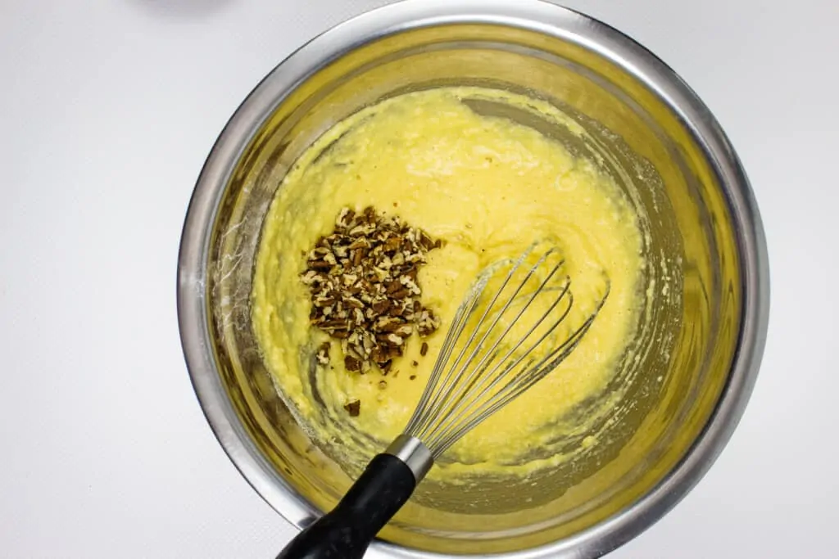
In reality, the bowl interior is 0.257 m wide.
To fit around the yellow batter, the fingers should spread 0.197 m.
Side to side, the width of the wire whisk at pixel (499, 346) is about 0.055 m.
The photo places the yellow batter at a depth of 0.583 m.
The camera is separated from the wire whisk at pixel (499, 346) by 0.583 m.
